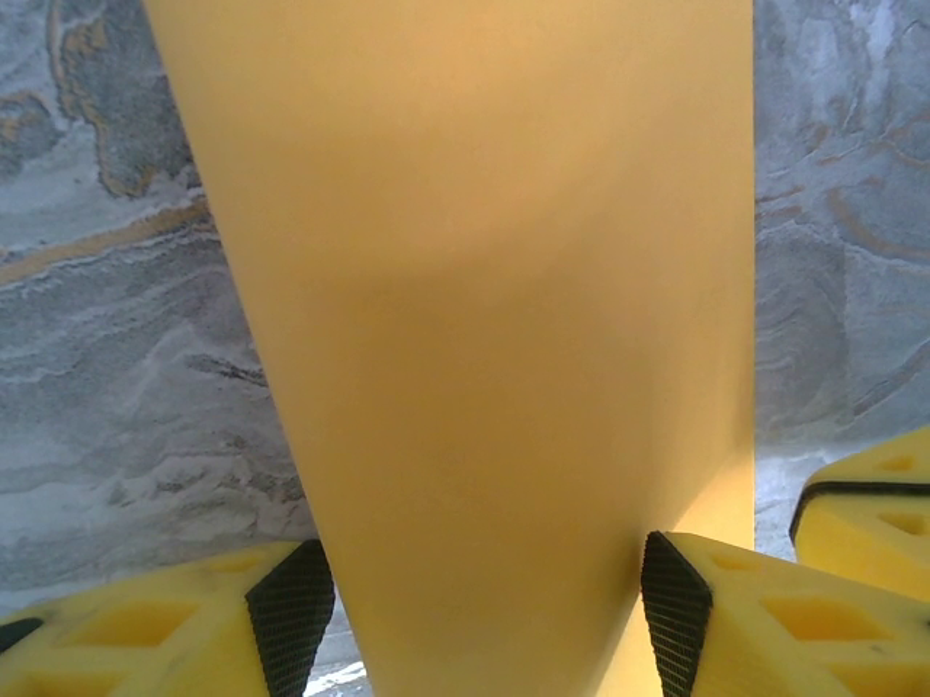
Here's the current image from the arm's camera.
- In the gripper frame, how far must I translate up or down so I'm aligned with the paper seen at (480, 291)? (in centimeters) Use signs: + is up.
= 4.5
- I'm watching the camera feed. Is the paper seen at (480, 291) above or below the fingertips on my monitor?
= above
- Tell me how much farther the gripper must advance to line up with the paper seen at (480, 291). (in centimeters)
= 0.7
